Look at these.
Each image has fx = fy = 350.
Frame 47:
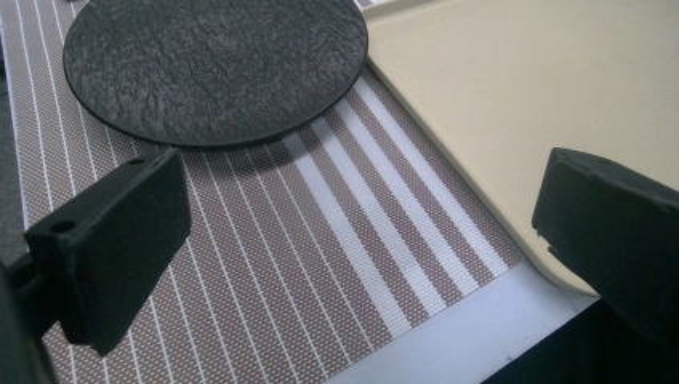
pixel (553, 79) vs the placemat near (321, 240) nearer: The placemat near (321, 240).
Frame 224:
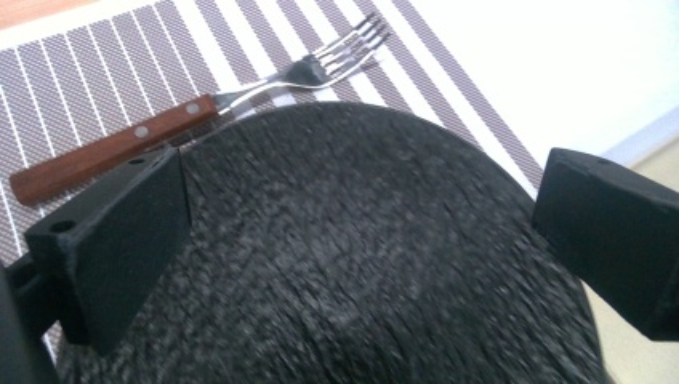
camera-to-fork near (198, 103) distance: 17.3 cm.
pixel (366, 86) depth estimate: 19.9 cm.
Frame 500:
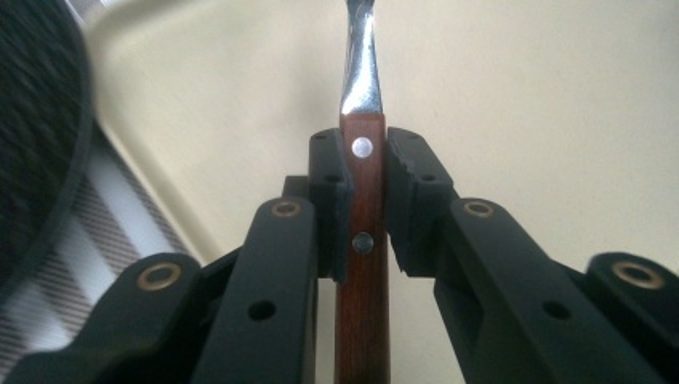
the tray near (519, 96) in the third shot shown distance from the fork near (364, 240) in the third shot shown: 14.5 cm.
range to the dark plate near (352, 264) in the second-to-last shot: 15.8 cm.
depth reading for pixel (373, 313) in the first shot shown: 18.1 cm.
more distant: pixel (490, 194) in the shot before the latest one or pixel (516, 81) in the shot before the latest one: Pixel (516, 81) in the shot before the latest one.
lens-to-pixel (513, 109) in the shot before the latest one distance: 20.3 cm.
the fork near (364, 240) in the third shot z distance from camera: 9.9 cm.
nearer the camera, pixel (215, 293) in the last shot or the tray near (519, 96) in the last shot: Pixel (215, 293) in the last shot.
